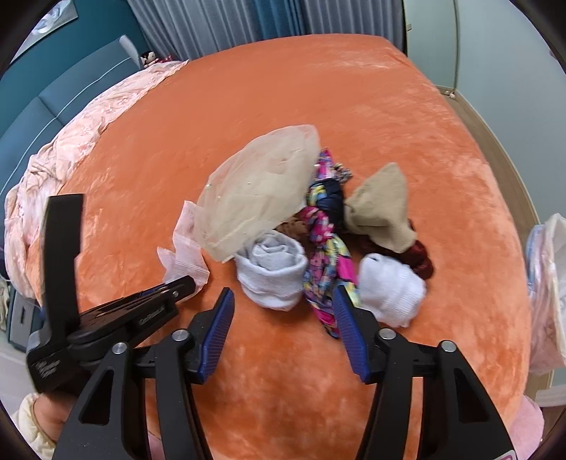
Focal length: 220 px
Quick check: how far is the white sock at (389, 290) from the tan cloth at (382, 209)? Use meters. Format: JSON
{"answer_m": 0.058}
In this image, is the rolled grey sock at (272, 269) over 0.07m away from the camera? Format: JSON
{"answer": true}
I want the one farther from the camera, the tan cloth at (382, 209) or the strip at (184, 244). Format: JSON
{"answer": "strip"}
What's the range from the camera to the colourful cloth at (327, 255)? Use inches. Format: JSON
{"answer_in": 6.5}
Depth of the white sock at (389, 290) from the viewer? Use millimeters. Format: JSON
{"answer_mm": 141}
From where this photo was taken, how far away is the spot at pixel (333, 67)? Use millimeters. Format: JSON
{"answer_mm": 488}
